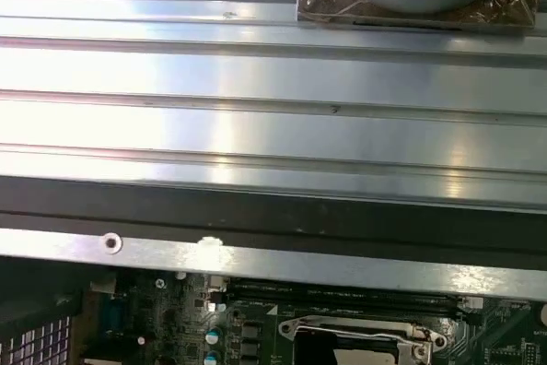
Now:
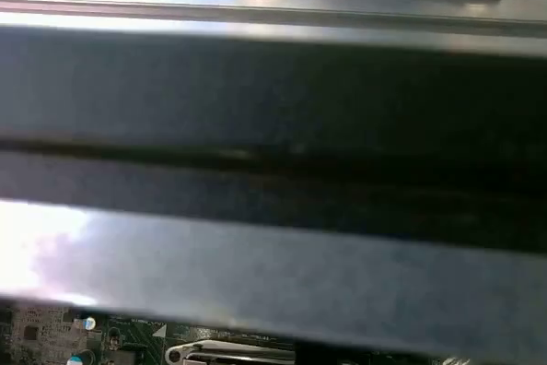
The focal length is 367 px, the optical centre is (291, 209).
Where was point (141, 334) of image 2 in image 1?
[257, 313]
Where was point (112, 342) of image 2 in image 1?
[235, 320]
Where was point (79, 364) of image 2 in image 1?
[215, 337]
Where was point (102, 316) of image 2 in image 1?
[227, 301]
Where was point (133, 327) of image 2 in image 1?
[251, 308]
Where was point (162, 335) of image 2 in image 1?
[274, 313]
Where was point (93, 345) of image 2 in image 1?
[219, 323]
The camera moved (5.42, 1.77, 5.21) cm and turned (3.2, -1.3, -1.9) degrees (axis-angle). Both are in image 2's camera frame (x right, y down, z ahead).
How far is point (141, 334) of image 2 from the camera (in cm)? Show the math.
Match in image 1: (257, 313)
Lens distortion: small
With the camera's turn undone = (257, 313) rotated by (-3.2, 1.3, 1.9) degrees = (261, 334)
Shift in x = 261 - 141 = 120 px
Pixels from centre = 261 - 291 = -30 px
Depth = (focal length · move right - pixels from centre · move ahead) / shift = (367 · 5.42 - (-30) · 5.21) / 120 = (1989.14 - (-156.3)) / 120 = 2145.44 / 120 = 17.9 cm
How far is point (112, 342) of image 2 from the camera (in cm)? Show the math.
Match in image 1: (235, 320)
Lens distortion: small
With the camera's turn undone = (235, 320) rotated by (-3.2, 1.3, 1.9) degrees = (238, 341)
Shift in x = 238 - 112 = 126 px
Pixels from centre = 238 - 291 = -53 px
Depth = (focal length · move right - pixels from centre · move ahead) / shift = (367 · 5.42 - (-53) · 5.21) / 126 = (1989.14 - (-276.13)) / 126 = 2265.27 / 126 = 18.0 cm
